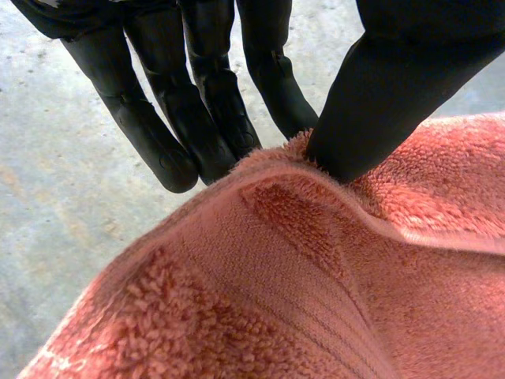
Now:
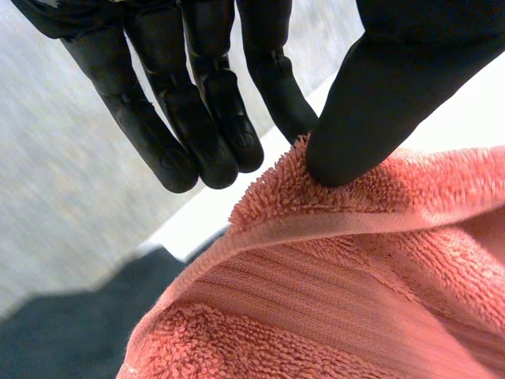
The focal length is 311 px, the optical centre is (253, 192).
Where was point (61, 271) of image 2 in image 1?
out of view
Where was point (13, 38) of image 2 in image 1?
[142, 201]
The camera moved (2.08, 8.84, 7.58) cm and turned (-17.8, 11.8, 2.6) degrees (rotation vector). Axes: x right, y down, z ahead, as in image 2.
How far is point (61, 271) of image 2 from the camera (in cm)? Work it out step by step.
In image 1: out of view, so can't triangulate
Estimated depth ≈ 59.0 cm
